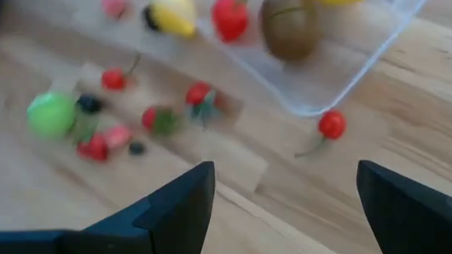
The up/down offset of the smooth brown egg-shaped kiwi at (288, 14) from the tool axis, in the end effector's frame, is 6 cm up.
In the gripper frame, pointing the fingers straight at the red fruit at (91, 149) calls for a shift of 21 cm left and 8 cm down.
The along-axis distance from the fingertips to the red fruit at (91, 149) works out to 19 cm.
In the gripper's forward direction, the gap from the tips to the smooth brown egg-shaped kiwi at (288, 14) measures 15 cm.
